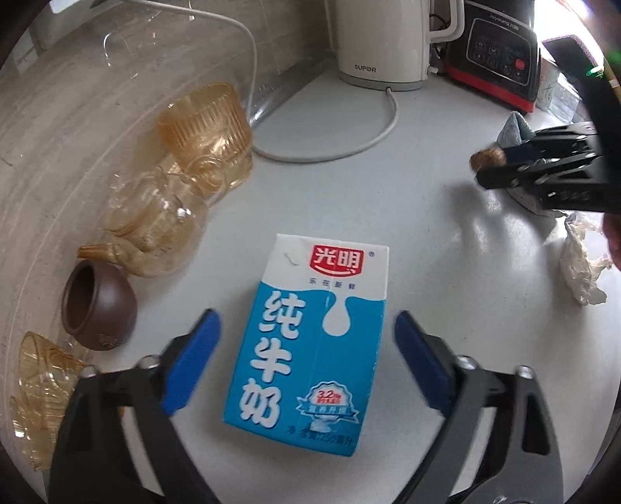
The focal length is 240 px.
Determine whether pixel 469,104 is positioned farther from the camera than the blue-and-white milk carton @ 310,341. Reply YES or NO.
YES.
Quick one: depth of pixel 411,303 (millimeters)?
In camera coordinates, pixel 411,303 has a depth of 141 mm.
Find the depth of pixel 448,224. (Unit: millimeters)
The range from the camera to pixel 448,224 is 164 mm.
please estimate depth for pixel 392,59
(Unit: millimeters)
From where the picture was taken, pixel 392,59 is about 238 mm away.
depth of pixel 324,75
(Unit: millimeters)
The camera is separated from pixel 324,75 by 337 mm.
